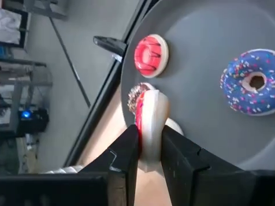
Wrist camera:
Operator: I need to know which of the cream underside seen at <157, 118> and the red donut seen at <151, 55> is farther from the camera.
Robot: the red donut
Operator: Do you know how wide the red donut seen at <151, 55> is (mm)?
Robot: about 46 mm
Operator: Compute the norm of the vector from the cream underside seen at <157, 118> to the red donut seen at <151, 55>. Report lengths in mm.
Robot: about 131 mm
